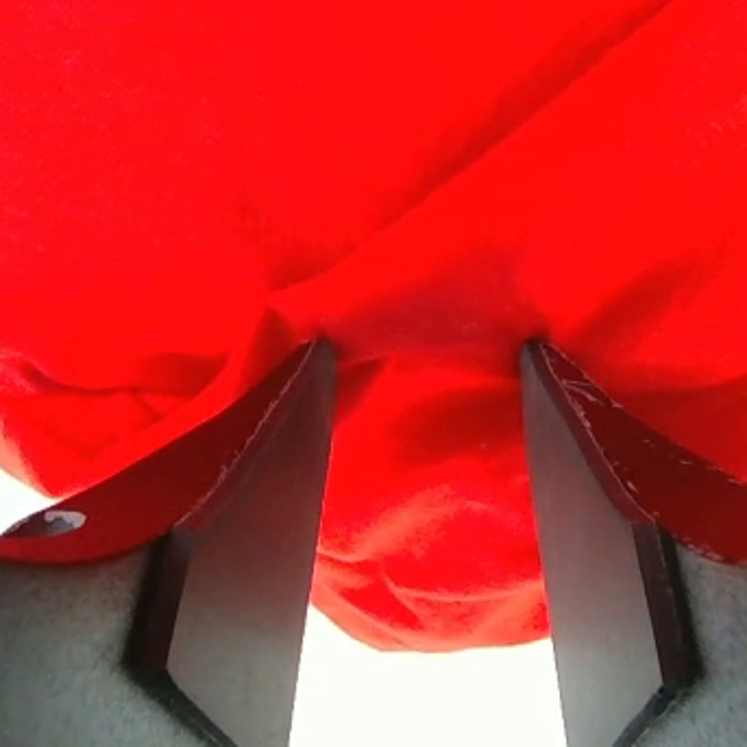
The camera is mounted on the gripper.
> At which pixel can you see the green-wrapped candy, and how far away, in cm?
I can't see the green-wrapped candy here.
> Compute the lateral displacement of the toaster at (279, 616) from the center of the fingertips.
I don't see the toaster anywhere in the frame.
